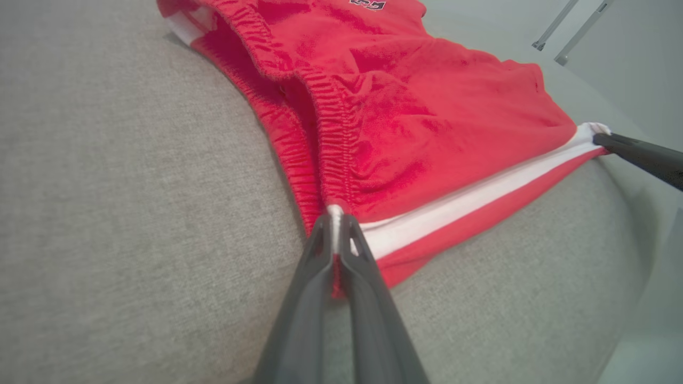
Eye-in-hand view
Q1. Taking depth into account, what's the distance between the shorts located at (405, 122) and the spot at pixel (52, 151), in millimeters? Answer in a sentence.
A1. They're about 162 millimeters apart.

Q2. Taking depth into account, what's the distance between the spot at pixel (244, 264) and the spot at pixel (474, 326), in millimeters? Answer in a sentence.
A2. They're about 103 millimeters apart.

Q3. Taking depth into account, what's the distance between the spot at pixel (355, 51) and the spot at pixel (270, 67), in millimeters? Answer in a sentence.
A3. They're about 66 millimeters apart.

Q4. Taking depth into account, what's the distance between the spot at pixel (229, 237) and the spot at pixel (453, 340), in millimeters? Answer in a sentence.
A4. They're about 102 millimeters apart.

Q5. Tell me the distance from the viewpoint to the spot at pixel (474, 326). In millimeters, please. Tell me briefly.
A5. Somewhere near 117 millimeters.

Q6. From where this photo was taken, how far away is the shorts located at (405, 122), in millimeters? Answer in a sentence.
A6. I'd estimate 154 millimeters.

